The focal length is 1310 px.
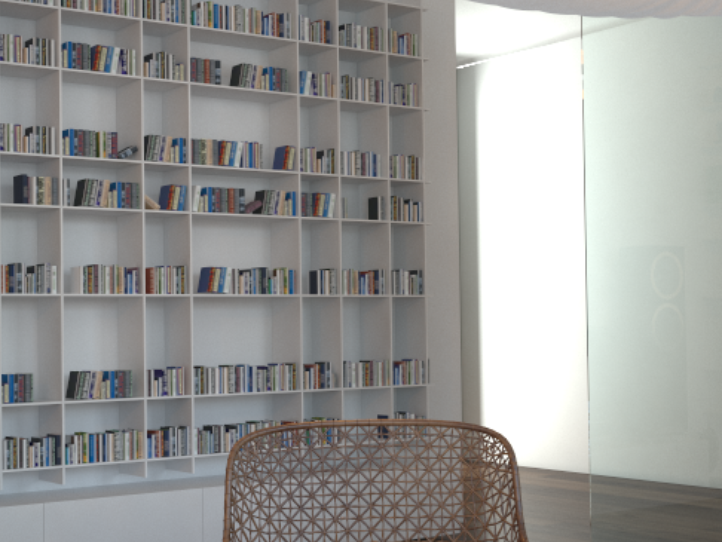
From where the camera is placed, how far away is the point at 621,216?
3573 mm

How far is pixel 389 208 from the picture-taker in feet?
19.0

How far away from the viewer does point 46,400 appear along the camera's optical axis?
495 centimetres

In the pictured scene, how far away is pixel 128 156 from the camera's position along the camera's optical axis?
5.19 metres

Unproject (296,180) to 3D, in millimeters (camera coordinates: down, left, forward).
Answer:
(-379, 271, 5523)

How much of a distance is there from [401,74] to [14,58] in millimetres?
1898

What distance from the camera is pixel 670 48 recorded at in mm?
3442

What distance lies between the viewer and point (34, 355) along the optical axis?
5040 millimetres

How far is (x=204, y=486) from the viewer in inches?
201

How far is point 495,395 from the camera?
29.2 ft

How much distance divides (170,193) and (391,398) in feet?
4.46

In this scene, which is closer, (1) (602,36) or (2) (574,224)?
(1) (602,36)

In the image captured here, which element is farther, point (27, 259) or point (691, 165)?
point (27, 259)

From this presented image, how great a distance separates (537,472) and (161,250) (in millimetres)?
3738

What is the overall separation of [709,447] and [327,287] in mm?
2523

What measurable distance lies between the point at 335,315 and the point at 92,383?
1159 mm

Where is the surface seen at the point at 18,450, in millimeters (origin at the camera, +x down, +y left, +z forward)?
(654, 1244, 4770)

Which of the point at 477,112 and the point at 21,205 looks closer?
the point at 21,205

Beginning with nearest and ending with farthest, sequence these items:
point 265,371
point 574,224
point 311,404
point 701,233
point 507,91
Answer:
point 701,233 < point 265,371 < point 311,404 < point 574,224 < point 507,91

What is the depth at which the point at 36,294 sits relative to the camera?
482cm

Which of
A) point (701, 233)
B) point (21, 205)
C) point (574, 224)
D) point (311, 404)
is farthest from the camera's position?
point (574, 224)

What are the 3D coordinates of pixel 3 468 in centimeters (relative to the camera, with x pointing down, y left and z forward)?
(71, 129, 474)

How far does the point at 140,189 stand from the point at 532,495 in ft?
10.4
